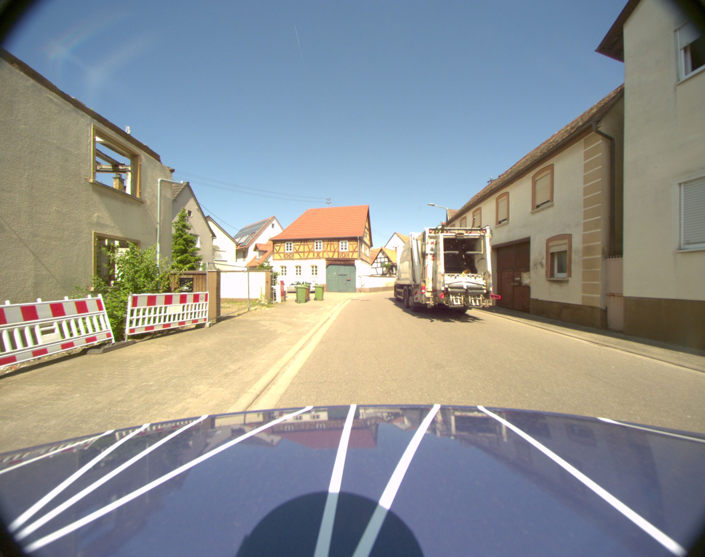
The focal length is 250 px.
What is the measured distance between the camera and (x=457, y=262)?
31.4 feet

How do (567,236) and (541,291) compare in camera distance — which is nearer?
(567,236)

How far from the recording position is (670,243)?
5572 mm

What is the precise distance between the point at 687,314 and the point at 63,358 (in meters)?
12.5

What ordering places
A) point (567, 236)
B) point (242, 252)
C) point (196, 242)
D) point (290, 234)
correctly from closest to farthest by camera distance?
point (567, 236)
point (196, 242)
point (290, 234)
point (242, 252)

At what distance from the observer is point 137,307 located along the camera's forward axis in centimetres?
559

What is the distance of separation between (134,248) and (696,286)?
44.7 feet

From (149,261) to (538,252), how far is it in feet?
43.8

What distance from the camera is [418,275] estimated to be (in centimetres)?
1001

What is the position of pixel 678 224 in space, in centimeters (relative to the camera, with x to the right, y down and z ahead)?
(717, -125, 547)

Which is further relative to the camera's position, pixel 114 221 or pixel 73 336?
pixel 114 221

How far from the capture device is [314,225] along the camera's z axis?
103 ft

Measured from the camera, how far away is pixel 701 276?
5.11 meters

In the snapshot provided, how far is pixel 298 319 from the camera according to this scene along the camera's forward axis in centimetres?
1025

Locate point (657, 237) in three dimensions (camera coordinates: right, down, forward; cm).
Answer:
(715, -103, 582)

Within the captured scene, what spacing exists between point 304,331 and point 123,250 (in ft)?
21.3

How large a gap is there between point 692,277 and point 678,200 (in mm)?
1716

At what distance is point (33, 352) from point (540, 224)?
1478 cm

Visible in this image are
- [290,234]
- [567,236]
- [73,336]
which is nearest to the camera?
[73,336]

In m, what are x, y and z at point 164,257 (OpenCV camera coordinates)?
(-6.35, -0.79, 8.32)

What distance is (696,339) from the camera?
17.1 ft

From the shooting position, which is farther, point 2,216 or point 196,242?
point 196,242

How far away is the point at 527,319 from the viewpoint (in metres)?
9.99
